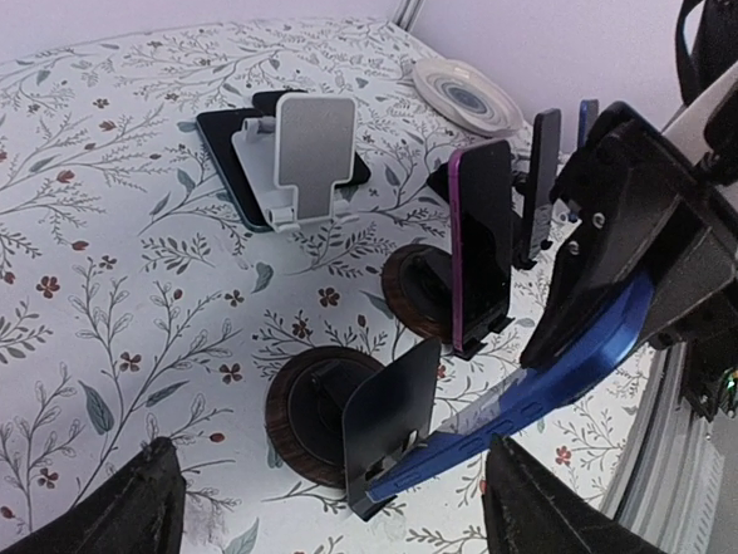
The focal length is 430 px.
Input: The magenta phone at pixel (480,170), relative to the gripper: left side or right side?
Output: right
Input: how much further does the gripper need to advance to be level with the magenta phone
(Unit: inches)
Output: 7.6
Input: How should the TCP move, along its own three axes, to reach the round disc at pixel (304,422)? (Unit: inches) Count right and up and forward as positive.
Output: (-0.7, -4.1, 4.1)
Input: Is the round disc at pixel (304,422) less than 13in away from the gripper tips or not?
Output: Yes
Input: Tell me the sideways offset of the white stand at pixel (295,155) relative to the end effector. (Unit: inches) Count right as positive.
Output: -1.1
